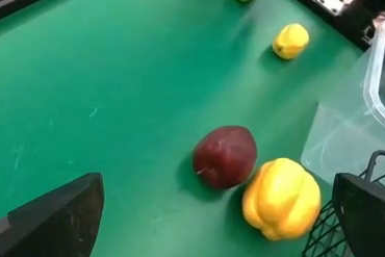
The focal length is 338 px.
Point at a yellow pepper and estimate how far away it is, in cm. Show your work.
Location: (282, 200)
Endpoints: (253, 178), (314, 224)
Size in pixels = √((314 - 253)² + (224 - 178)²) = 76 px
Actual size ≈ 7.6 cm
Distance = focal length · actual size / size in pixels = 338 · 7.6 / 76 = 33.8 cm
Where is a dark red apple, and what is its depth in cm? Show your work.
Location: (226, 156)
Endpoints: (193, 157), (256, 157)
Size in pixels = 256 - 193 = 63 px
Actual size ≈ 6.9 cm
Distance = focal length · actual size / size in pixels = 338 · 6.9 / 63 = 37.0 cm
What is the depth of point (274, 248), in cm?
38.2
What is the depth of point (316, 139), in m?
0.45
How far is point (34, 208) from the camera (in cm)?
7.9
